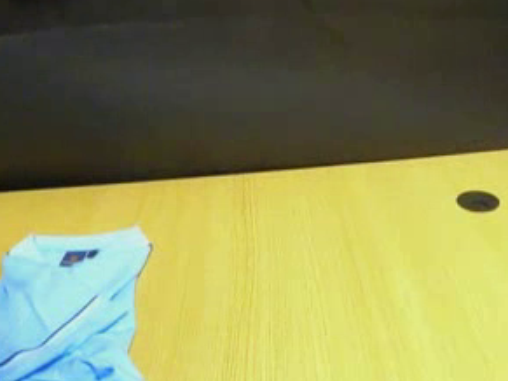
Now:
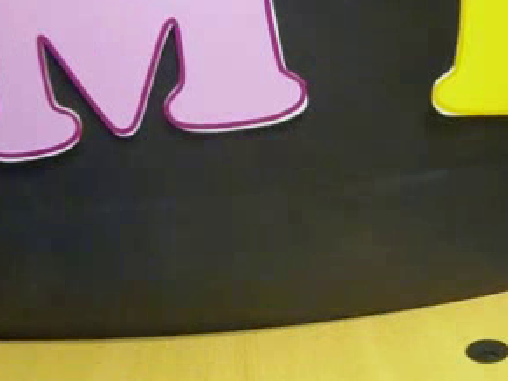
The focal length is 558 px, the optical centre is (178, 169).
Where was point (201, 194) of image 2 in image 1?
[203, 35]
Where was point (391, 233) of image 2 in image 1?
[383, 80]
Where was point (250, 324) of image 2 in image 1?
[249, 167]
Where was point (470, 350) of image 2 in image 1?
[460, 199]
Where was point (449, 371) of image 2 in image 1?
[441, 221]
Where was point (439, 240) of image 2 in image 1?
[429, 91]
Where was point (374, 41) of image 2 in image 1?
out of view
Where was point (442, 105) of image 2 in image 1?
out of view
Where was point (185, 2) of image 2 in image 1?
out of view
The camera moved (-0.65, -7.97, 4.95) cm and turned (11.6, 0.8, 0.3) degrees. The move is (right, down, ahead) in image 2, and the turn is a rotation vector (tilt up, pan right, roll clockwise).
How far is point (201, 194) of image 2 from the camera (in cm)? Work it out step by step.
Same point in image 1: (203, 35)
Lens distortion: too large to triangulate
Estimated depth ≈ 62.6 cm
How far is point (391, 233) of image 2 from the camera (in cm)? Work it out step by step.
Same point in image 1: (383, 80)
Lens distortion: too large to triangulate
Estimated depth ≈ 64.2 cm
